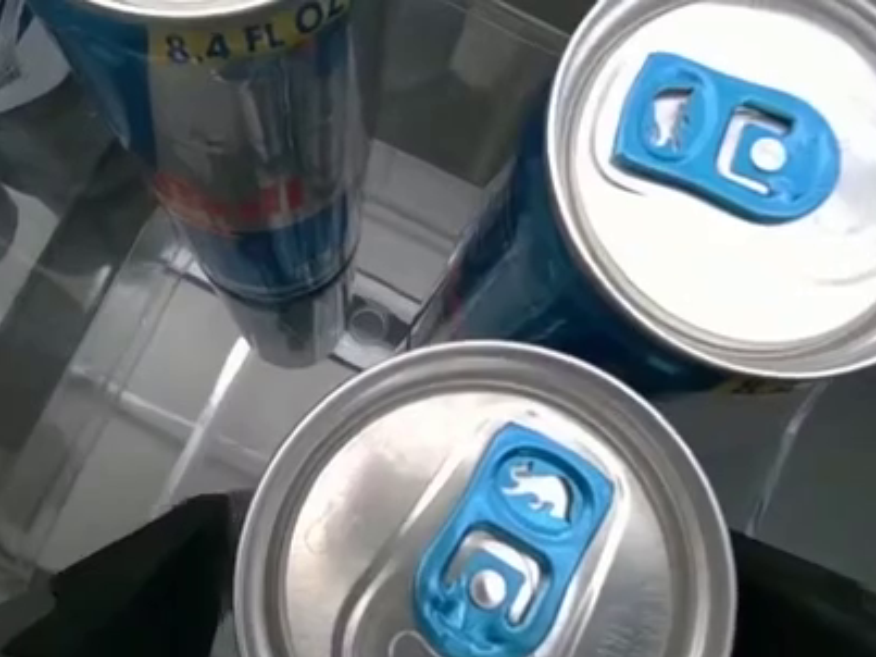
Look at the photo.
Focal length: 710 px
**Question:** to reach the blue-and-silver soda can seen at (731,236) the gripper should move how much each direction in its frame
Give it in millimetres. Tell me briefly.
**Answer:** Should be 32 millimetres right, 45 millimetres up and 14 millimetres back.

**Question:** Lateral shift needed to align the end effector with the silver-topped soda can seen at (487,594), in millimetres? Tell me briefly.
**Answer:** 2 millimetres right.

